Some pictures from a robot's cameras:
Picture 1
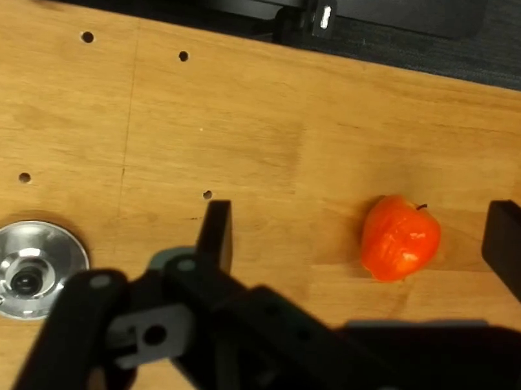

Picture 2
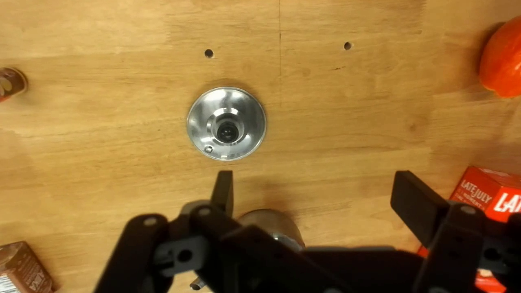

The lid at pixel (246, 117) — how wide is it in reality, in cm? 9.4 cm.
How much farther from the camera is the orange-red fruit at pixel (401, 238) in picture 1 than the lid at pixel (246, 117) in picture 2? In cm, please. 10.4 cm.
